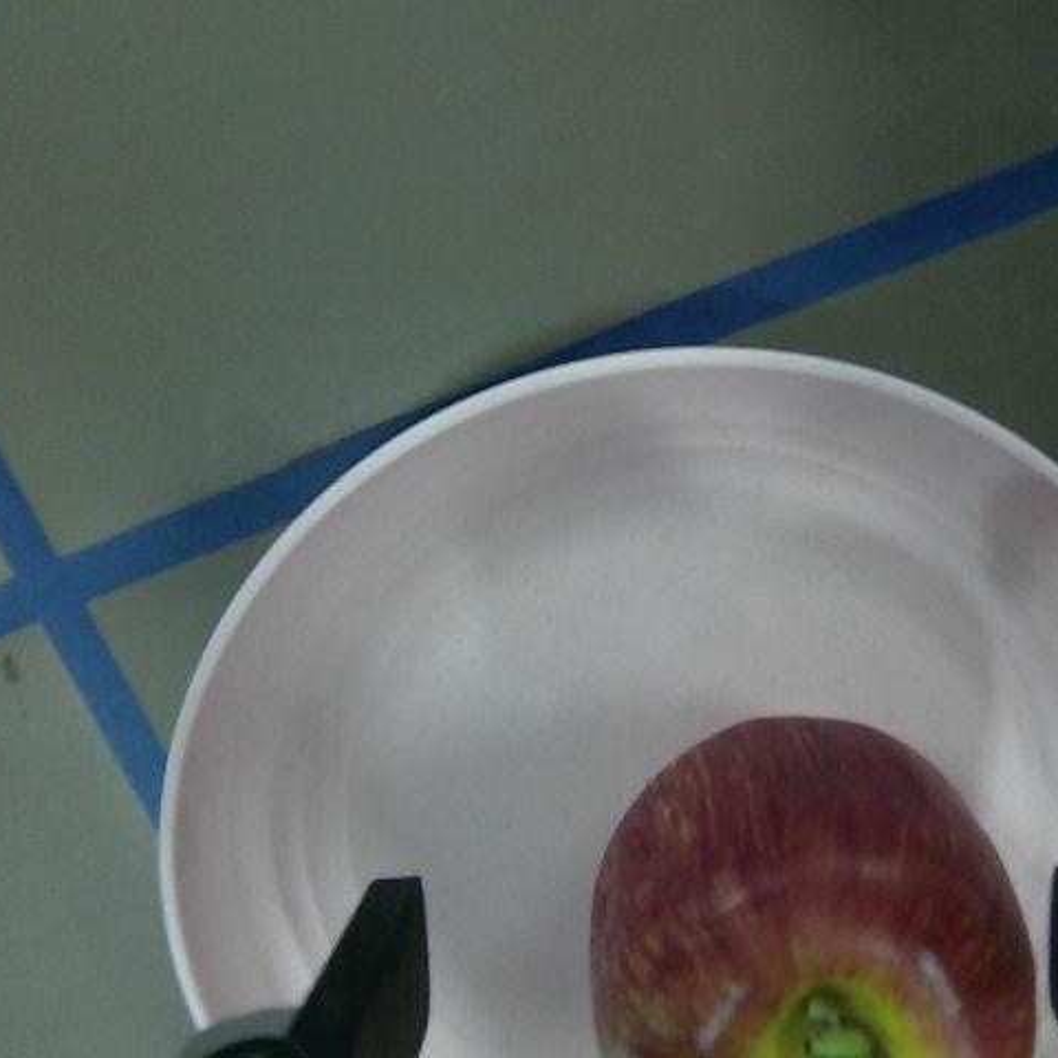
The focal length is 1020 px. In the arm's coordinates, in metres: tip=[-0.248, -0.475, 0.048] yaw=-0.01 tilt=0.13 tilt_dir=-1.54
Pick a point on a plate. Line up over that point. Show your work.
Plate: pixel (631, 552)
Spot straight below the gripper: (728, 898)
Error right in the image ≈ -0.014 m
Error up in the image ≈ 0.044 m
Image right, in the arm's axes = (cos(yaw), sin(yaw)) = (cos(-0.01), sin(-0.01)) = (1.000, -0.010)
Image up, in the arm's axes = (-sin(yaw), cos(yaw)) = (0.010, 1.000)
Move = error right × image right + error up × image up = -0.014 × (1.000, -0.010) + 0.044 × (0.010, 1.000) = (-0.014, 0.044) m
New position = tip + move = (-0.248, -0.475) + (-0.014, 0.044) = (-0.262, -0.431) m
Distance to move = √((-0.014)² + 0.044²) = 0.046 m
Lined up before moving (within 0.02 m)? 0.046 ≥ 0.02, so no
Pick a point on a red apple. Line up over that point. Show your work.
Red apple: pixel (803, 891)
Spot straight below the gripper: (728, 898)
Error right in the image ≈ 0.010 m
Error up in the image ≈ 0.010 m
Image right, in the arm's axes = (cos(yaw), sin(yaw)) = (cos(-0.01), sin(-0.01)) = (1.000, -0.010)
Image up, in the arm's axes = (-sin(yaw), cos(yaw)) = (0.010, 1.000)
Move = error right × image right + error up × image up = 0.010 × (1.000, -0.010) + 0.010 × (0.010, 1.000) = (0.010, 0.010) m
New position = tip + move = (-0.248, -0.475) + (0.010, 0.010) = (-0.238, -0.465) m
Distance to move = √(0.010² + 0.010²) = 0.014 m
Lined up before moving (within 0.02 m)? 0.014 < 0.02, so yes
